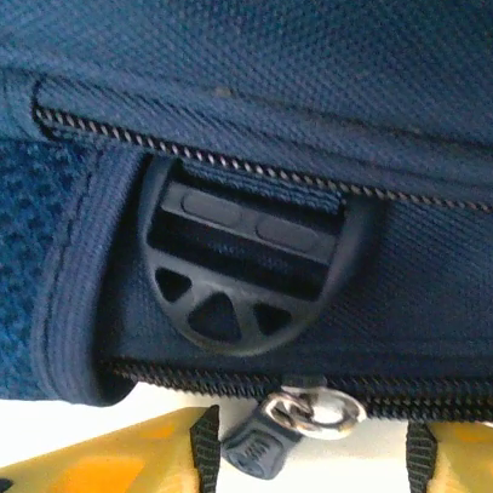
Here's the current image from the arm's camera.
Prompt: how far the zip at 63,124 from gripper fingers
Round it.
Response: 3 inches.

